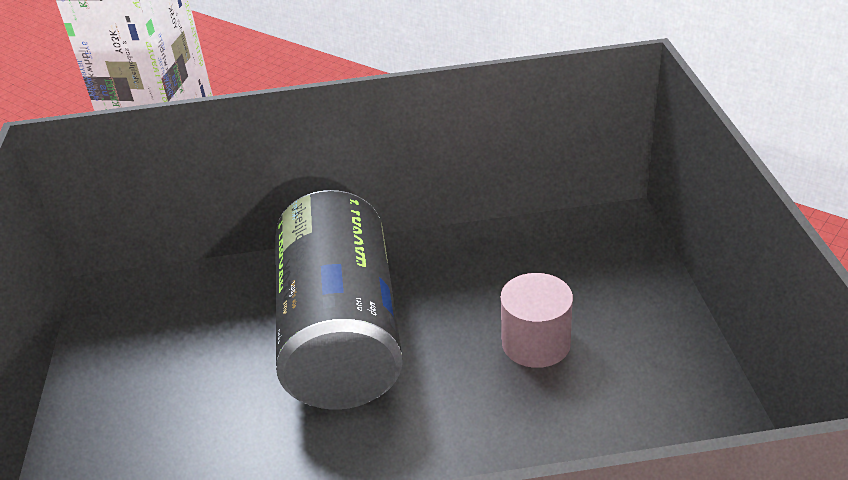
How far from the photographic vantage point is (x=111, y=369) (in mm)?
528

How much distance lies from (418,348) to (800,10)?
60.1cm

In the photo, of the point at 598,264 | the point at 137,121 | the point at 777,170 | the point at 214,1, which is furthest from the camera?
the point at 214,1

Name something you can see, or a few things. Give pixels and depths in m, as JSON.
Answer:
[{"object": "can", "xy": [334, 303], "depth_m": 0.461}]

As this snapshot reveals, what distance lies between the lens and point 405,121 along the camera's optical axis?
558 mm

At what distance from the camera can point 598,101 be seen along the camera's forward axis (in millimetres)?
567

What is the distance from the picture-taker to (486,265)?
22.69 inches

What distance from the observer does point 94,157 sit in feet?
1.79

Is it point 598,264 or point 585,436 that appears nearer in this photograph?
point 585,436

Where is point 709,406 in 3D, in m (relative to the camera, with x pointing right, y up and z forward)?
(0.151, -0.088, 0.475)

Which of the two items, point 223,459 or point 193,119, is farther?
point 193,119

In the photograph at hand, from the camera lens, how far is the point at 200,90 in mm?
753

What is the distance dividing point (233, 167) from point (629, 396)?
275 mm

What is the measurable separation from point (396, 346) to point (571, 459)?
0.11 metres

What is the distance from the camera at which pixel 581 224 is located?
602 mm

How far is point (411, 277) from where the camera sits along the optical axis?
57.2 centimetres

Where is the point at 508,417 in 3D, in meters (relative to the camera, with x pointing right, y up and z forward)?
(0.045, -0.094, 0.479)

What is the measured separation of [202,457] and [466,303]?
0.18 metres
